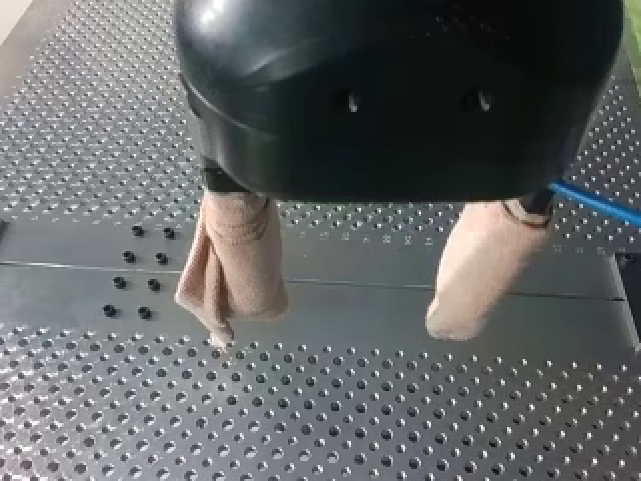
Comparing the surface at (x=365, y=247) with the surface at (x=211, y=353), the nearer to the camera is the surface at (x=211, y=353).
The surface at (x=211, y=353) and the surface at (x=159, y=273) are 4.0 in apart.
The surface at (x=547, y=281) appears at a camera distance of 22.0 in.
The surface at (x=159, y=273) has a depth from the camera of 22.2 in.
